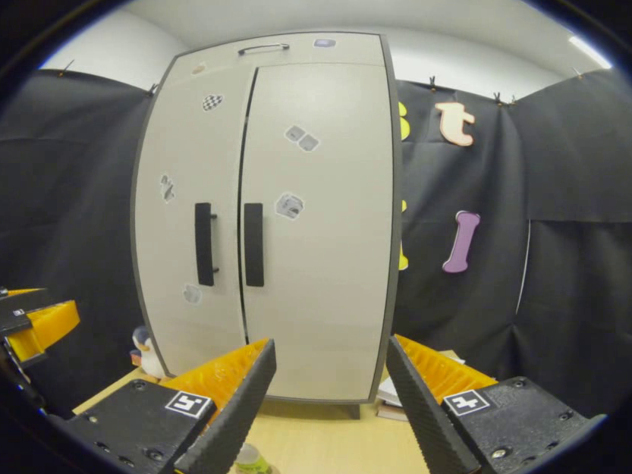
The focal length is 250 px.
3D distance between point column 435, row 264 and point column 127, row 324 = 57.6 inches
camera range to point column 435, row 264 = 35.7 inches
point column 154, row 134 distance to camera = 15.5 inches
straight-line distance point column 154, row 134 to point column 203, row 228 = 11.2 inches
measured depth of point column 127, row 324 = 33.1 inches
point column 413, row 144 depth value = 35.3 inches
